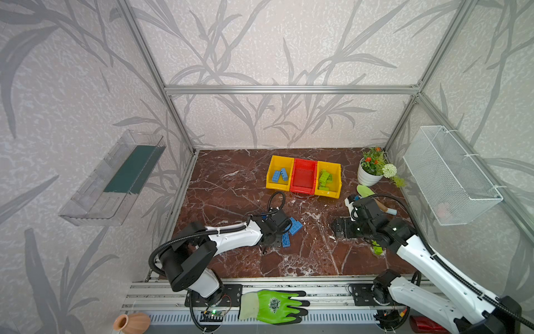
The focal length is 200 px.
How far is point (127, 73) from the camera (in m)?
0.765
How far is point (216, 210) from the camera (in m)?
0.982
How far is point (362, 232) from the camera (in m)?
0.640
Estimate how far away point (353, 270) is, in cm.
80.8
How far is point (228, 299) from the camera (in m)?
0.737
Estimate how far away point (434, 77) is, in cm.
89.5
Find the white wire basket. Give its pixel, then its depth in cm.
(450, 189), 79.7 cm
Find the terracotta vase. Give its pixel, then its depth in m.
(130, 323), 0.614 m
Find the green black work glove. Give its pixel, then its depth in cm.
(277, 307), 71.0 cm
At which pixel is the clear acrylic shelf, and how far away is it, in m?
(103, 199), 0.648 m
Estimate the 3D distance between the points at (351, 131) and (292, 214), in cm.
60.1
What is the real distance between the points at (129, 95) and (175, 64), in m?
0.237
